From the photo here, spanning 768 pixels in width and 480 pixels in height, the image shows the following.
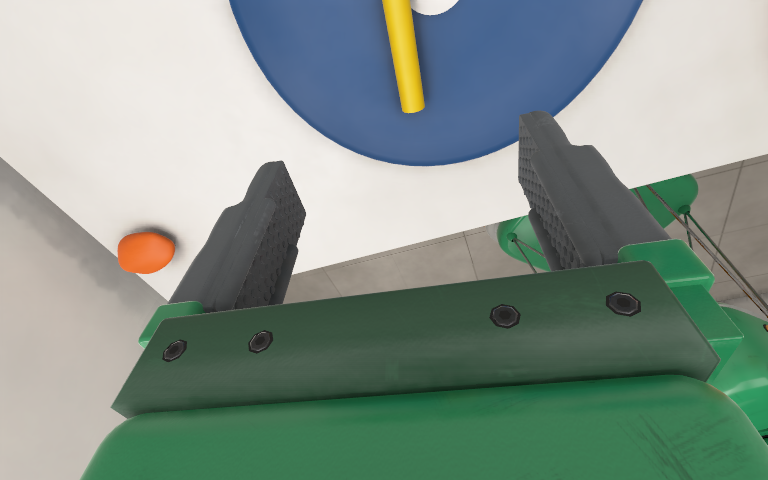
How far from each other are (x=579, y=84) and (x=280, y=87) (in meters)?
0.27

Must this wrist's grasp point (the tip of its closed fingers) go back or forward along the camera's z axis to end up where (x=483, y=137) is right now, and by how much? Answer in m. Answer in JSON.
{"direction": "forward", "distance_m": 0.217}

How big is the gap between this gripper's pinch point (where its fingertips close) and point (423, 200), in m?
0.29

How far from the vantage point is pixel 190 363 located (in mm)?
68

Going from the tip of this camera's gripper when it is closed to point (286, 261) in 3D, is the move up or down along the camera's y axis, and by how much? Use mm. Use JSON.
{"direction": "down", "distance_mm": 37}

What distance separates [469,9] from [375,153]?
5.83 inches

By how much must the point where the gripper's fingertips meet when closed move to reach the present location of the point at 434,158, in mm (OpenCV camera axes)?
(45, -55, 230)

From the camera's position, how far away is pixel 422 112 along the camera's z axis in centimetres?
36.3

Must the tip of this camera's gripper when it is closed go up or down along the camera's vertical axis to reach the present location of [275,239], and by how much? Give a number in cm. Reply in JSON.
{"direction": "down", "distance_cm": 2.9}

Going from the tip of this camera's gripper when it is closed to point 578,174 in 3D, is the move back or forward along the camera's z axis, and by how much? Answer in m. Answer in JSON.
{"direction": "back", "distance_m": 0.052}

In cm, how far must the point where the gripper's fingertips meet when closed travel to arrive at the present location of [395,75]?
22.9

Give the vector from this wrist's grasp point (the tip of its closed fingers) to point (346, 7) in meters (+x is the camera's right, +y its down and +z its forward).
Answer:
(-0.038, -0.165, 0.158)

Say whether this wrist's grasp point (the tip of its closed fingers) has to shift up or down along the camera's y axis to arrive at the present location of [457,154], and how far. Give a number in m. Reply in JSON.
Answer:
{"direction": "up", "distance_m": 0.058}

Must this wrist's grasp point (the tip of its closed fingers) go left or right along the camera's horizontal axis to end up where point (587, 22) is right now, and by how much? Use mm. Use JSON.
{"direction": "right", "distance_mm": 159}

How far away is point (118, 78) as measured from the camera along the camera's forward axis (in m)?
0.36

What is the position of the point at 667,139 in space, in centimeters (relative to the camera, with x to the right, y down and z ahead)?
(29.2, -10.3, 38.2)

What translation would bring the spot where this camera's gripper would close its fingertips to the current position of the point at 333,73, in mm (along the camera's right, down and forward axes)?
(-53, -124, 190)

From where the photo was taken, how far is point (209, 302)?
0.09 metres

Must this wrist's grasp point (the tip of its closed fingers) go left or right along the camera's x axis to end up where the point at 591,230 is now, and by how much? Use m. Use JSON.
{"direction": "right", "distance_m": 0.040}

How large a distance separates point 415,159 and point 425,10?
0.429ft
